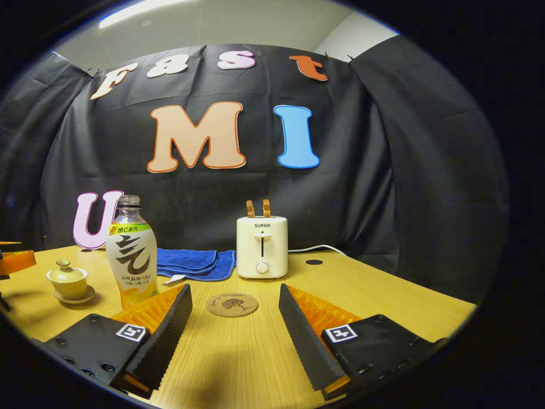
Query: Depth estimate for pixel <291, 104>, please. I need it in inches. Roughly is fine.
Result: 29 in
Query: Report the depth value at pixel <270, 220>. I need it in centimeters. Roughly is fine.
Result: 42 cm
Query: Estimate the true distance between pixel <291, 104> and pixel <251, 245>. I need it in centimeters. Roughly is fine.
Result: 73 cm
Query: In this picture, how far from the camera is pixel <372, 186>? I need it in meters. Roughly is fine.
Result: 0.70 m
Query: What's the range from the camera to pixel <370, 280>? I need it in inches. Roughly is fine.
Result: 14 in
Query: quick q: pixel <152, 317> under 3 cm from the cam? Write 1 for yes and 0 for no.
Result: 0
